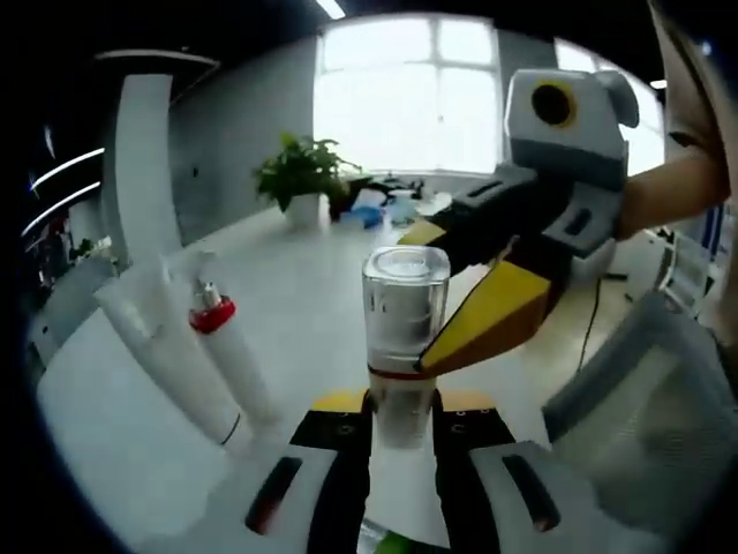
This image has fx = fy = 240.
Prompt: Find the depth of pixel (374, 226).
Response: around 82 centimeters

Prompt: Pixel (540, 357) is less than 230 centimeters from camera, true?
Response: yes

Prompt: depth from camera for pixel (288, 384)
Response: around 24 centimeters

Prompt: Let me know the depth of pixel (324, 299).
Response: around 41 centimeters

